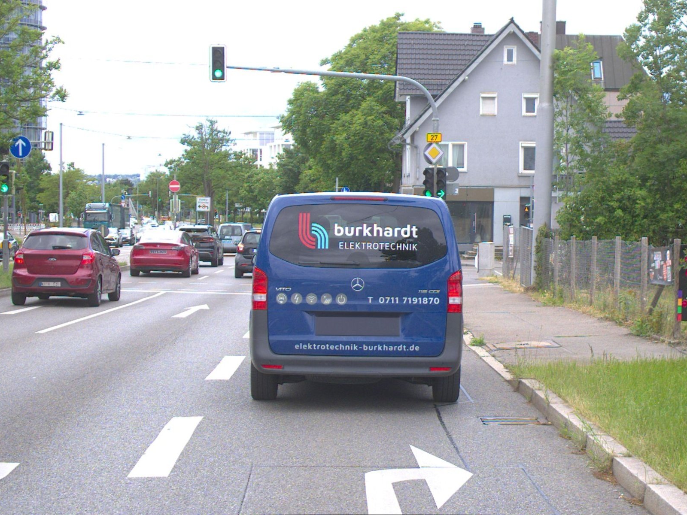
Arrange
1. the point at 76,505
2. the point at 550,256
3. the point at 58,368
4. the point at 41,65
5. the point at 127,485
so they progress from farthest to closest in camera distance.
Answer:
1. the point at 41,65
2. the point at 550,256
3. the point at 58,368
4. the point at 127,485
5. the point at 76,505

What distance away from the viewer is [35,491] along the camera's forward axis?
342 inches

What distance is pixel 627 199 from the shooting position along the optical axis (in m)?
32.0

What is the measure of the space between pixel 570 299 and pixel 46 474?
20336mm

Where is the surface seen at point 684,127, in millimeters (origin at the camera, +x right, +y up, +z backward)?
(7419, 2816, -31888)

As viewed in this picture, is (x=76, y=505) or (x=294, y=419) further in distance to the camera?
(x=294, y=419)

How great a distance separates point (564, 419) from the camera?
11.8 meters

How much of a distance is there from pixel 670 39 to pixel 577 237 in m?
4.69

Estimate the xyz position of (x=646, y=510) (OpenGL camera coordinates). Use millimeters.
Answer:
(1681, -1396, -8146)

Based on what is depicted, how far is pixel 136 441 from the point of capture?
35.1 ft

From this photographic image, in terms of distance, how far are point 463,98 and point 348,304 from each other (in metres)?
63.4

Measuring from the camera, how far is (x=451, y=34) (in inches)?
3138

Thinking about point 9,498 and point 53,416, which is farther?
point 53,416

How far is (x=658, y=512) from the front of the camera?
26.5 ft

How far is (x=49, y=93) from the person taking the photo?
33.4 m

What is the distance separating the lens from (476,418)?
12.3 m

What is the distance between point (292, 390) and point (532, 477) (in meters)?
3.84

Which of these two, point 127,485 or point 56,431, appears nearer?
point 127,485

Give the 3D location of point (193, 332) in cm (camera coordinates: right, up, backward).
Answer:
(-219, -109, -2151)

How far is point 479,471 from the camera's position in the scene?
9.51 meters

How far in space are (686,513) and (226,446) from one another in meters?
3.99

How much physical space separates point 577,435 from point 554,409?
5.76 feet

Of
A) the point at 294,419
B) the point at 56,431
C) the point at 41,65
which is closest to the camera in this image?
the point at 56,431
